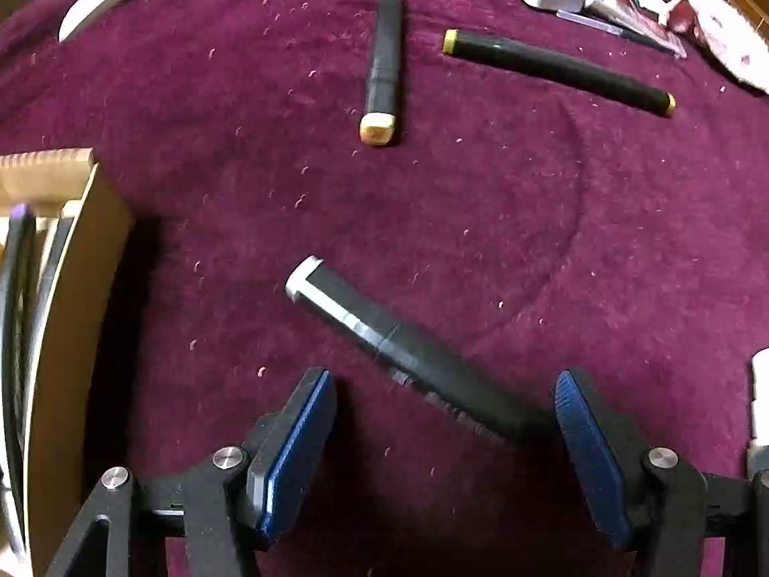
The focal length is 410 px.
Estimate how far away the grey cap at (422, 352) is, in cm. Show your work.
Physical span ≈ 1.6 cm
Opposite edges: (404, 380), (433, 335)
Span in pixels = √((433 - 404)² + (380 - 335)²) = 54 px
Distance from the camera = focal length × physical span / span in pixels = 410 × 1.6 / 54 = 12.1 cm
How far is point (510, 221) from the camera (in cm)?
16.2
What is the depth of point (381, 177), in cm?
16.1
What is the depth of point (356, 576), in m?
0.10
